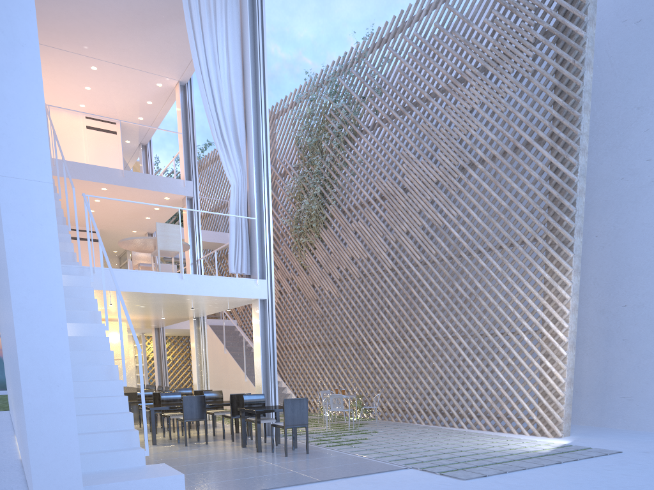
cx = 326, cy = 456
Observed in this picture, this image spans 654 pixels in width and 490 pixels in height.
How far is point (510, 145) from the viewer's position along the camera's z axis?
18.8ft

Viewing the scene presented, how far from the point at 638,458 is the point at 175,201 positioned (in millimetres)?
5547

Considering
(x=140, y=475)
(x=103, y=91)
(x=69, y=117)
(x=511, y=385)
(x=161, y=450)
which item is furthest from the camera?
(x=69, y=117)

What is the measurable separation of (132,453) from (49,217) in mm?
1190

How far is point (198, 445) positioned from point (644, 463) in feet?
10.8

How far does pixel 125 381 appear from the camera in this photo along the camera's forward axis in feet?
10.5

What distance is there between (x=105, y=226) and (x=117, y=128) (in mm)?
1200

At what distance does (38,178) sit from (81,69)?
4.72 meters

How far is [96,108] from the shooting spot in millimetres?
6322

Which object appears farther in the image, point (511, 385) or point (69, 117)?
point (69, 117)

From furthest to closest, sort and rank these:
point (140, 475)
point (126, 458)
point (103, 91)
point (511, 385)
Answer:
point (103, 91) > point (511, 385) > point (126, 458) > point (140, 475)

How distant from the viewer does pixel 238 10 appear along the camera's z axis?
4298 mm

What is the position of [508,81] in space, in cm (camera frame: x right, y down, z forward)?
(153, -316, 444)

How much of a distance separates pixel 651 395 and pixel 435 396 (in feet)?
6.35

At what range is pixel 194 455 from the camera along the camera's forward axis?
387cm

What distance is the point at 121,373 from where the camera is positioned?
30.8 feet

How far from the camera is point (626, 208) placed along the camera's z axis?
4.77m

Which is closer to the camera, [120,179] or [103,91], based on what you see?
[120,179]

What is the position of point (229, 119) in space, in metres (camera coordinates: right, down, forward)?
(-0.82, -2.83, 4.42)

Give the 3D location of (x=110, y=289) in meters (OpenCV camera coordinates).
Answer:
(-1.64, -1.26, 3.98)

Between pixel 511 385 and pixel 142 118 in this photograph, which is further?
pixel 142 118

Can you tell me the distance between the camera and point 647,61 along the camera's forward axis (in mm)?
4493

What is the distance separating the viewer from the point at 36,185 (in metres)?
2.08
